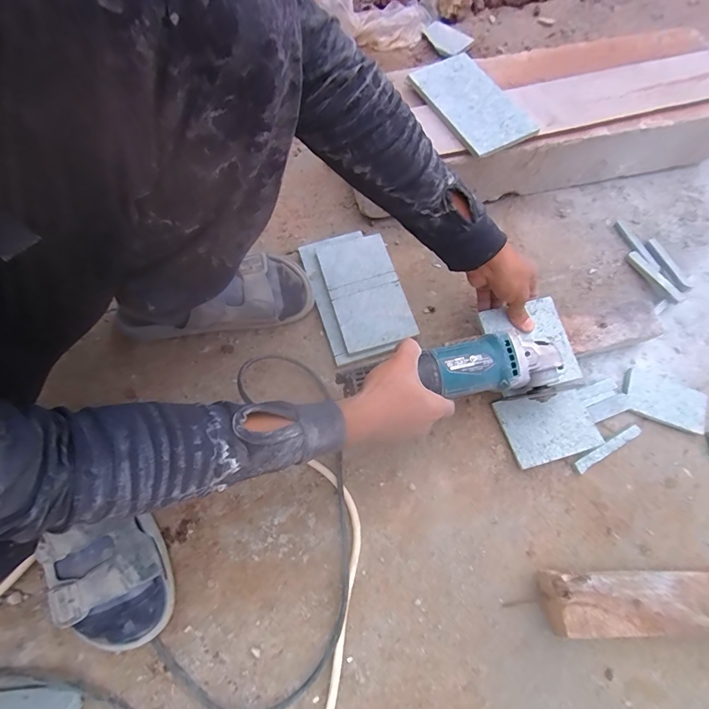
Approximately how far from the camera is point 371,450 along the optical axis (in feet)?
1.62

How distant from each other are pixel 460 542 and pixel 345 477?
0.15m

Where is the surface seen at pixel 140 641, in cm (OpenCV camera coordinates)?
(-21.5, 28.9, 39.5)

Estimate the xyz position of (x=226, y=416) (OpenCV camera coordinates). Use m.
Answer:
(-0.101, 0.049, 0.309)

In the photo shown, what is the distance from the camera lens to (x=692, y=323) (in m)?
0.57

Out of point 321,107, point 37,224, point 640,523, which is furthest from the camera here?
point 640,523

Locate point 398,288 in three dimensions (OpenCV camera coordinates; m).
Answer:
(0.062, -0.093, 0.558)

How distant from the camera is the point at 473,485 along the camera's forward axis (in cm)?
47.8

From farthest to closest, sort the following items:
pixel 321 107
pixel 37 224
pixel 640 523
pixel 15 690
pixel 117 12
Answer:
1. pixel 640 523
2. pixel 15 690
3. pixel 321 107
4. pixel 37 224
5. pixel 117 12

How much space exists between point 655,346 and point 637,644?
375mm

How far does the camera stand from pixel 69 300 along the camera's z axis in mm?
330

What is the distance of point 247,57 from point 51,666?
0.57 m

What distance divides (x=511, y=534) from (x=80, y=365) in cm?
59.8

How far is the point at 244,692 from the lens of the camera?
40.3cm

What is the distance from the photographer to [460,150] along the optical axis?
21.55 inches

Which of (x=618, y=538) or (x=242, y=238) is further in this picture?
(x=618, y=538)

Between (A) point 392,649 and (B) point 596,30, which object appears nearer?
(A) point 392,649

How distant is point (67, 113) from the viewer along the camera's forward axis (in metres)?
0.18

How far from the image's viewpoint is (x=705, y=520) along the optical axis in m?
0.47

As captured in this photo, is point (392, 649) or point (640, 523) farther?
point (640, 523)

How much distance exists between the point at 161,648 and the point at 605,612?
1.488 ft

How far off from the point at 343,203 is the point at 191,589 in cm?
57.3

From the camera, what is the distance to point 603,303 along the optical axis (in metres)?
0.58
